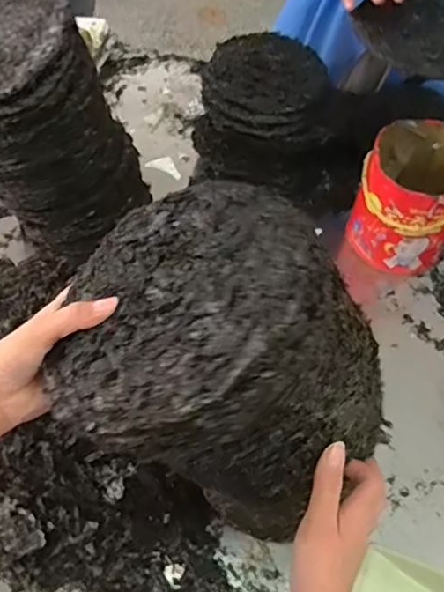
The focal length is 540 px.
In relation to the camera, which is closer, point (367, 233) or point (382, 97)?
point (367, 233)

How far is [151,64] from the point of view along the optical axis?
1257 mm

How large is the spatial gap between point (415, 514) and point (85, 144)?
648 mm

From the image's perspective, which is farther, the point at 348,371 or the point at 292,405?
the point at 348,371

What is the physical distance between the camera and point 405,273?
898 mm

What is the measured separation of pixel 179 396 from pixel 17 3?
616mm

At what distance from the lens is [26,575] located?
0.635 meters

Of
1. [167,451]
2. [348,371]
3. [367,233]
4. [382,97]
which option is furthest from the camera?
[382,97]

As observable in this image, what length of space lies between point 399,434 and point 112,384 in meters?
0.527

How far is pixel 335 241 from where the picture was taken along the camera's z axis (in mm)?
967

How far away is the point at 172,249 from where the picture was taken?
395 mm

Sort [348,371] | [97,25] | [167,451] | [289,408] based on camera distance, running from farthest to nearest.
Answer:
[97,25]
[348,371]
[289,408]
[167,451]

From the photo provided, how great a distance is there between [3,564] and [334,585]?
0.456 meters

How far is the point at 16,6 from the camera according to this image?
0.689m

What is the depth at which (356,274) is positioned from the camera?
0.949 m

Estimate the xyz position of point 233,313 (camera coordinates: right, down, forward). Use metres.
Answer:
(0.007, 0.010, 0.321)

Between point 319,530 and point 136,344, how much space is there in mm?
175

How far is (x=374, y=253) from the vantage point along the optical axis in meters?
0.880

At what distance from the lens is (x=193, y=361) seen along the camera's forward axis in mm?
319

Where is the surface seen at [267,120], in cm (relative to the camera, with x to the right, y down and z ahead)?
(7.3, -28.3, 87.8)

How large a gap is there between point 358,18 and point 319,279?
63.8 centimetres

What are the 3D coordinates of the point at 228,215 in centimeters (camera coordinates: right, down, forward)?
(0.5, -5.7, 38.4)

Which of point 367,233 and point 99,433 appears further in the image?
point 367,233
